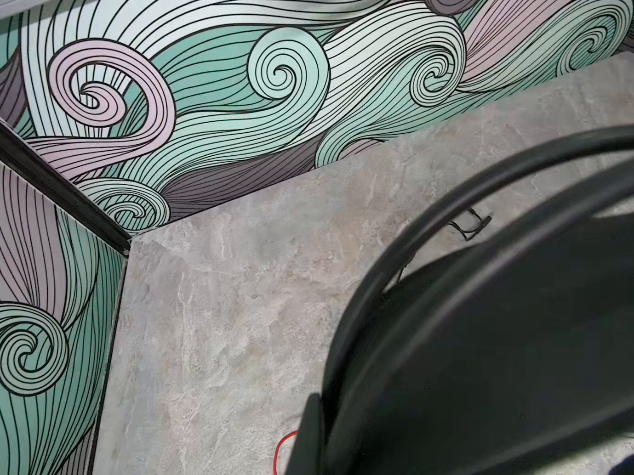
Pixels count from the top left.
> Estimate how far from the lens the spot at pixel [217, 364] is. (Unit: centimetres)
47.4
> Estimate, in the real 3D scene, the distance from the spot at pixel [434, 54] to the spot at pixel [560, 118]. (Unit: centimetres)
26.6
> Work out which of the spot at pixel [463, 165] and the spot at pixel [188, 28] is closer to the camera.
spot at pixel [188, 28]
